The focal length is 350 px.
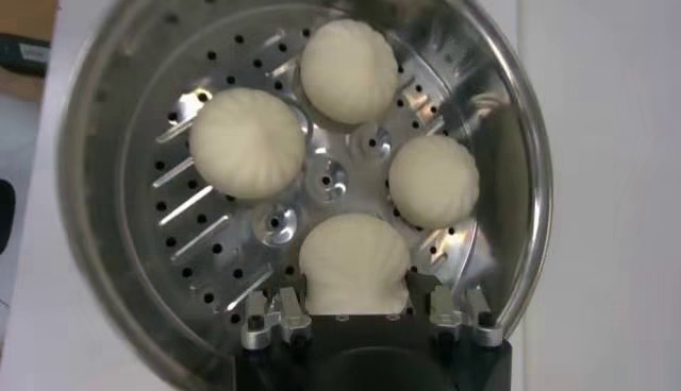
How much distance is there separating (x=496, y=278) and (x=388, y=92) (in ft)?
0.489

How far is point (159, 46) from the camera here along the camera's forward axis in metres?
0.226

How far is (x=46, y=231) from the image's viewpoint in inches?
13.52

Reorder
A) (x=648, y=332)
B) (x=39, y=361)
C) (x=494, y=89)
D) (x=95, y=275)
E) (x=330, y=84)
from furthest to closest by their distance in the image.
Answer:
(x=648, y=332)
(x=39, y=361)
(x=494, y=89)
(x=330, y=84)
(x=95, y=275)

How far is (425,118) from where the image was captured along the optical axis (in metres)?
0.299

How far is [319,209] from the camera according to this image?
267mm

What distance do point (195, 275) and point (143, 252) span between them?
1.40 inches

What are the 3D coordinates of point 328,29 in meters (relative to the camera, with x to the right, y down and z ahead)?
(-0.011, -0.112, 0.230)

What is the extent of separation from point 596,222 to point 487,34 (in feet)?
1.322

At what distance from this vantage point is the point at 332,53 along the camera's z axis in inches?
8.92

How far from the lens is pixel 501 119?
263mm

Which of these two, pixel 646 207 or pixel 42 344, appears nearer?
pixel 42 344

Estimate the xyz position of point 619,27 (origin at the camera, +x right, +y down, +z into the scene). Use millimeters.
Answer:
(434, -272, 552)

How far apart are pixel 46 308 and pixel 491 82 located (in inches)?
17.54

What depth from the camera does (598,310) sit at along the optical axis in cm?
48.8

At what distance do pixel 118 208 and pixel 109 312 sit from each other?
0.079 m

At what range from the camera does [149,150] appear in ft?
0.776

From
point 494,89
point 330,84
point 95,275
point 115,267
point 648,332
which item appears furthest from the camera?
point 648,332

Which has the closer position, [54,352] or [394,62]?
[394,62]

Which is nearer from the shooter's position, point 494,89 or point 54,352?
point 494,89

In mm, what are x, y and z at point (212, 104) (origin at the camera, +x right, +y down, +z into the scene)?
(-80, -58, 213)

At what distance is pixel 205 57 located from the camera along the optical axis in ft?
0.840

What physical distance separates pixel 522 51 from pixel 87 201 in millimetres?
559
